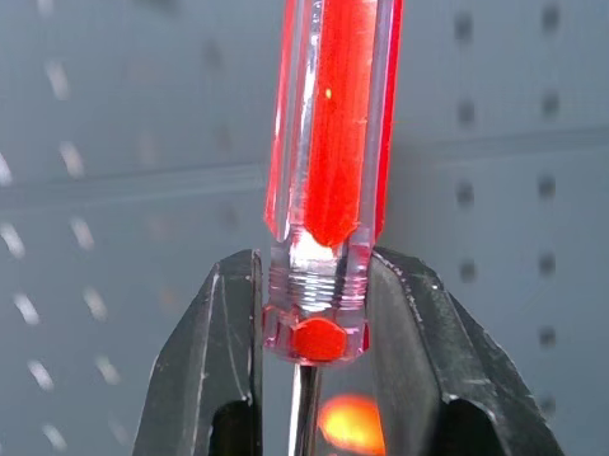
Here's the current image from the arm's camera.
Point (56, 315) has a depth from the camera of 16 cm.
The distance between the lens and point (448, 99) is 16 cm.
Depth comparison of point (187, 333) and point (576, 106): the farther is point (576, 106).
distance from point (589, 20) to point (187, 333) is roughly 16 cm
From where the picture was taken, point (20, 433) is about 17 cm away.
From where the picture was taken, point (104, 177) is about 16 cm away.
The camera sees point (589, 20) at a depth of 16 cm.
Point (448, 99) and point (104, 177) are 11 cm apart.
